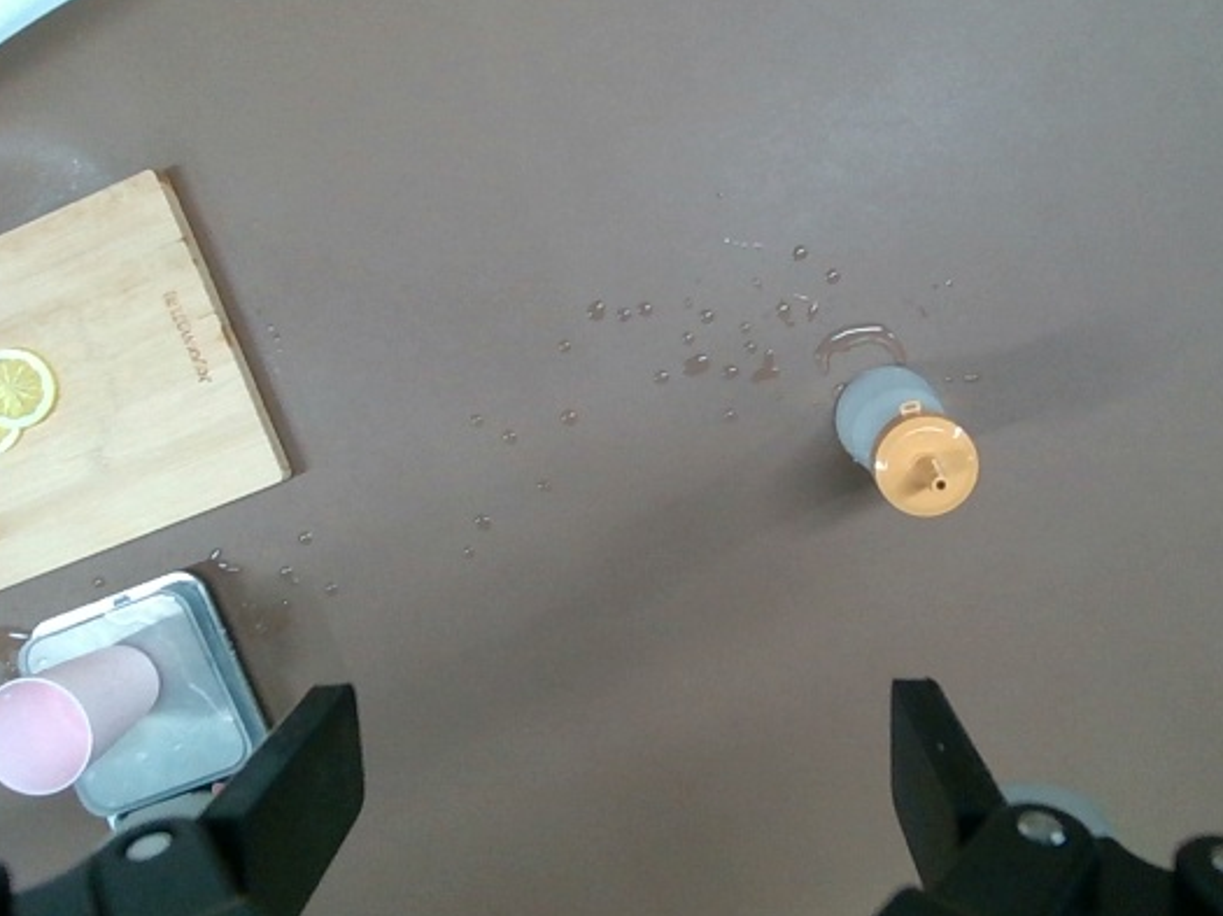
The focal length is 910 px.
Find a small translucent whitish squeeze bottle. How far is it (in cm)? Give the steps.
Location: (898, 432)
Edges: (870, 471), (943, 410)
Size in pixels = sqrt((943 - 870)**2 + (471 - 410)**2) = 95 px
Real size ~ 5.0 cm
Depth = focal length * real size / size in pixels = 910 * 5.0 / 95 = 47.9 cm
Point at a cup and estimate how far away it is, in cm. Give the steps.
Location: (47, 723)
Edges: (34, 677), (104, 752)
Size in pixels = sqrt((104 - 34)**2 + (752 - 677)**2) = 103 px
Real size ~ 6.5 cm
Depth = focal length * real size / size in pixels = 910 * 6.5 / 103 = 57.4 cm
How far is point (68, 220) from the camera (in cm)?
64.5
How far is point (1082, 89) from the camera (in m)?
0.59
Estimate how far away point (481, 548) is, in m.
0.66
